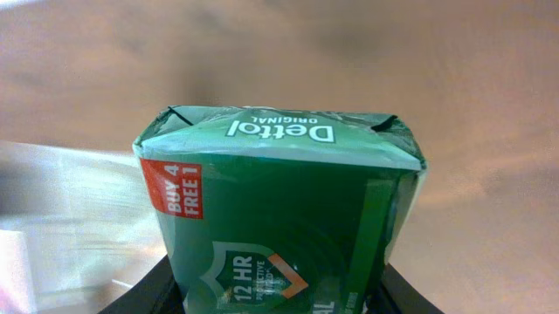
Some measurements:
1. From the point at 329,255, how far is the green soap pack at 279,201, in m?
~0.016 meters
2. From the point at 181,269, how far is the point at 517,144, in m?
~0.401 meters
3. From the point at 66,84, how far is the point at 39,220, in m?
~0.170 meters
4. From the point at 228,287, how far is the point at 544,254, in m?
~0.429 meters
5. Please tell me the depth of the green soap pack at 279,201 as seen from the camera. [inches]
~2.0 inches
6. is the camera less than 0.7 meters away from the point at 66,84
Yes
